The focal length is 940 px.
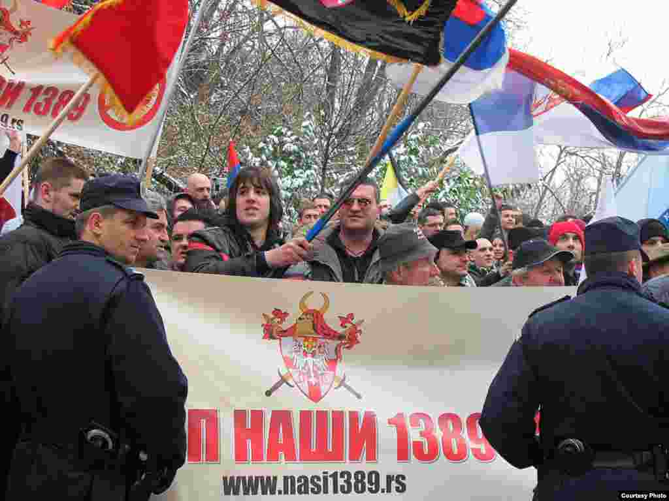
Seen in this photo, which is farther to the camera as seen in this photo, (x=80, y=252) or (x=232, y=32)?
(x=232, y=32)

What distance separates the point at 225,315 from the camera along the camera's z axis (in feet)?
15.3

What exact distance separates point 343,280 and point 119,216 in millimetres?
1866

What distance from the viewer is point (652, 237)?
675cm

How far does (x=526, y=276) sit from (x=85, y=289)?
3.37 m

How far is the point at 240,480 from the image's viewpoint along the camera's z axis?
4383 mm

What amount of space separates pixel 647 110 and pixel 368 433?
3079cm

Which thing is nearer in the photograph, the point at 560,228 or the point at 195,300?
the point at 195,300

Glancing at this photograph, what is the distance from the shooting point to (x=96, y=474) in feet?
11.6

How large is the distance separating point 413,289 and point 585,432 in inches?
59.5

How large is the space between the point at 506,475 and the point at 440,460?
362 millimetres

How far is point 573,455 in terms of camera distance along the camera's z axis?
3.65 meters

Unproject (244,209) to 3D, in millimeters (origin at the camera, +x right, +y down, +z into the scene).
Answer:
(-511, -236, 5340)

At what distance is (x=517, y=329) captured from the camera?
5113mm

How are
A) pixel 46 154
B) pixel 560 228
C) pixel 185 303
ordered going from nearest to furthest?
1. pixel 185 303
2. pixel 560 228
3. pixel 46 154

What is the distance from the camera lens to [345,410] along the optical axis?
468cm

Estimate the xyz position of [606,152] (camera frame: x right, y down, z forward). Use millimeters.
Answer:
(10137, -3639, 34969)

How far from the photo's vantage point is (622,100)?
9648 mm

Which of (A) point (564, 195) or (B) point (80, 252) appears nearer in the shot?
(B) point (80, 252)

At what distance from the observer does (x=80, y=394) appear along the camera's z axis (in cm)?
354

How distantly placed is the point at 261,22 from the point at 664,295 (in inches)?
424

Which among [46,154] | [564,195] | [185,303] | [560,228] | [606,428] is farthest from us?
[564,195]

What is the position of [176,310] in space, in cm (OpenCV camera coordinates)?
(-78, 29, 461)
